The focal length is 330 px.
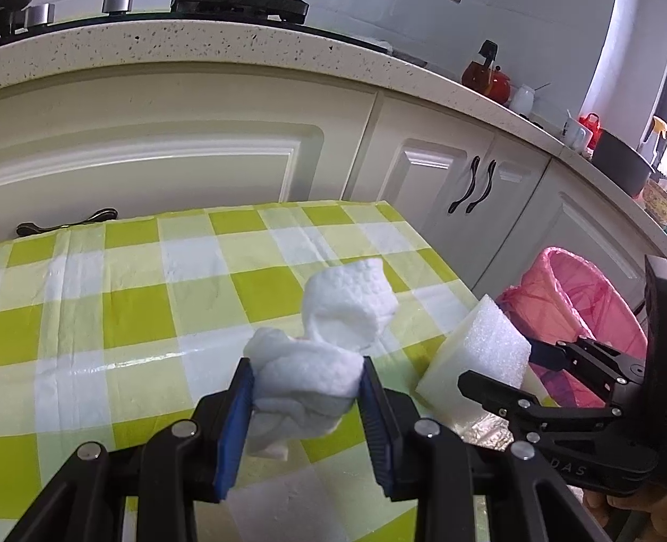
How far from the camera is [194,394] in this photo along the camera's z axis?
0.186m

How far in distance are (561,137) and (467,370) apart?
0.925 meters

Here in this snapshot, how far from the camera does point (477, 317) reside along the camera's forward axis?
8.33 inches

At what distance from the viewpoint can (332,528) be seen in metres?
0.147

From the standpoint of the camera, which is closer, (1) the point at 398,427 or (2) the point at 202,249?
(1) the point at 398,427

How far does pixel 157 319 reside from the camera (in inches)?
8.61

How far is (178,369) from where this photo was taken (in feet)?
0.641

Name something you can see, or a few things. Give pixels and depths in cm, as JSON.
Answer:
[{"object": "crumpled white paper towel", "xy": [307, 378], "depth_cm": 10.2}]

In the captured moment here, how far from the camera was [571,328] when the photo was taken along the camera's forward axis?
26.2cm

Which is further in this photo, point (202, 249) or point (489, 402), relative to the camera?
point (202, 249)

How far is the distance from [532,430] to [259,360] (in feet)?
0.451

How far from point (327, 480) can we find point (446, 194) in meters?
0.535

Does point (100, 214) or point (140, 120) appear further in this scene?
point (100, 214)

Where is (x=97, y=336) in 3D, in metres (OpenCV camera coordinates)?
(-0.170, 0.046, 0.189)

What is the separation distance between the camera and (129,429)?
0.501 ft

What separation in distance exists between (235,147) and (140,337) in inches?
8.99

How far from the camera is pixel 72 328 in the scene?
18.5cm

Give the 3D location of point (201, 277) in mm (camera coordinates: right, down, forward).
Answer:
(-112, 5, 263)
